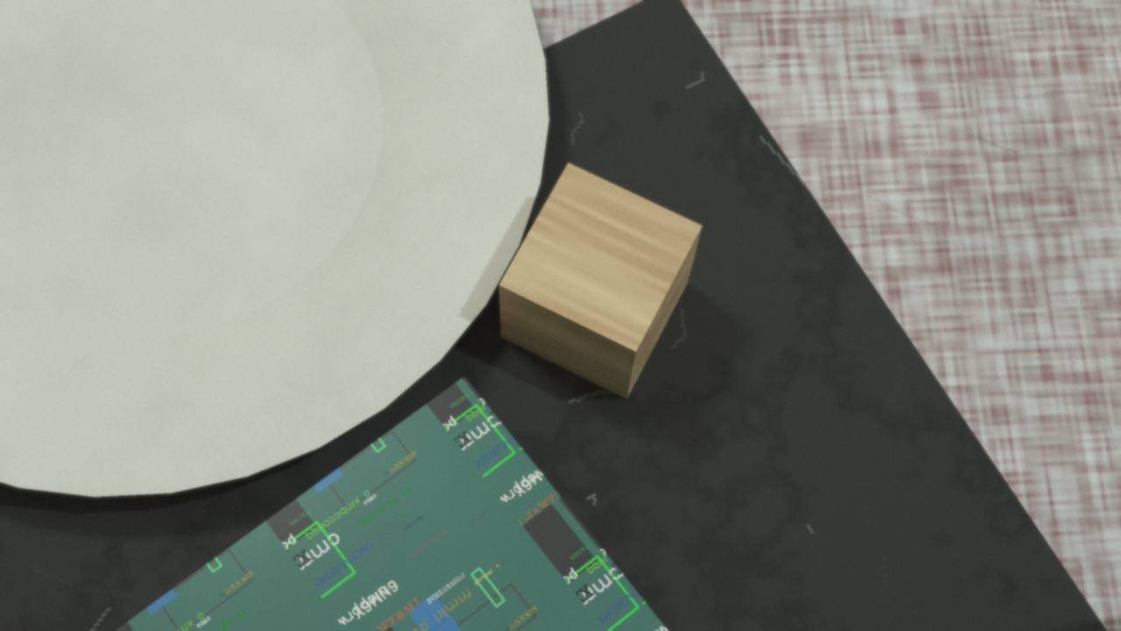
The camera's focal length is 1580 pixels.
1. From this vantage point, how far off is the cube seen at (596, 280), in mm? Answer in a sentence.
Relative to the camera, the cube seen at (596, 280) sits at a depth of 438 mm.
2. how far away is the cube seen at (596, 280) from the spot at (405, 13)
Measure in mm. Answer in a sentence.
A straight line from the spot at (405, 13) to the cube seen at (596, 280) would be 124 mm long.
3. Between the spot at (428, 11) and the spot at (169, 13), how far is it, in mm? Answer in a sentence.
The spot at (169, 13) and the spot at (428, 11) are 84 mm apart.
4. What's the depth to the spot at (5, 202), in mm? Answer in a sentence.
The distance from the camera to the spot at (5, 202) comes out to 484 mm.
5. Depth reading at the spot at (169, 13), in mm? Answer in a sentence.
Looking through the camera, the spot at (169, 13) is about 508 mm away.
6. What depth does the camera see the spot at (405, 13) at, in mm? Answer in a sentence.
The depth of the spot at (405, 13) is 504 mm.
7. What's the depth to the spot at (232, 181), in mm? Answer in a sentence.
The spot at (232, 181) appears at a camera distance of 488 mm.
